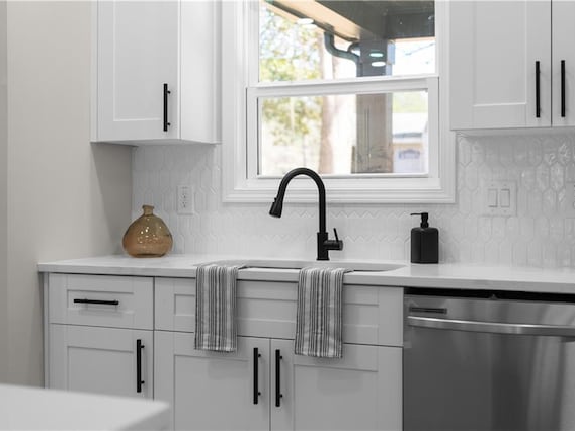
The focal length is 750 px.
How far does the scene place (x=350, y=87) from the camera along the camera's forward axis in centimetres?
321

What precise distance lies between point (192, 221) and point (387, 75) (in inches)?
42.0

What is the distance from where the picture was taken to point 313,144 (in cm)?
331

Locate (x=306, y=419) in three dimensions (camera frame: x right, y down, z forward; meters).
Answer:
(0.06, 0.68, 2.53)

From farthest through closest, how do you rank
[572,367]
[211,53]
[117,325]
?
1. [211,53]
2. [117,325]
3. [572,367]

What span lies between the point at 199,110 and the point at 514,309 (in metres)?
1.58

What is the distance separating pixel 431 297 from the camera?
2363mm

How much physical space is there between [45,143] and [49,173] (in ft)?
0.39

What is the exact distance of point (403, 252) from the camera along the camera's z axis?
3049mm

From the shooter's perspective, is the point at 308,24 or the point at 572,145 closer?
the point at 572,145

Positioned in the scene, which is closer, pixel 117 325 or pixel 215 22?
pixel 117 325

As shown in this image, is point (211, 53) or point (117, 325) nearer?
point (117, 325)

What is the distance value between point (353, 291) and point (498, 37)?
1004mm

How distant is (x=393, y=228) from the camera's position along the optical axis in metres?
3.07

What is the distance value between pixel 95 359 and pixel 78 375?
0.10 metres

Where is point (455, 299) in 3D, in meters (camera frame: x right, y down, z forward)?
(0.52, 0.26, 2.33)

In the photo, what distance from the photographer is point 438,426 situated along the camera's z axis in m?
2.33

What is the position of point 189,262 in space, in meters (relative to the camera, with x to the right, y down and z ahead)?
(-0.38, 0.18, 2.94)

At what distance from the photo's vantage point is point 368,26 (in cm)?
319

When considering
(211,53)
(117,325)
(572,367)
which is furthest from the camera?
(211,53)

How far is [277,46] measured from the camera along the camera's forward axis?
3360 mm

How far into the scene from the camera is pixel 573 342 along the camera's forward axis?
2.20 m

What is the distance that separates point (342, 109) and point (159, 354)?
1.30 meters
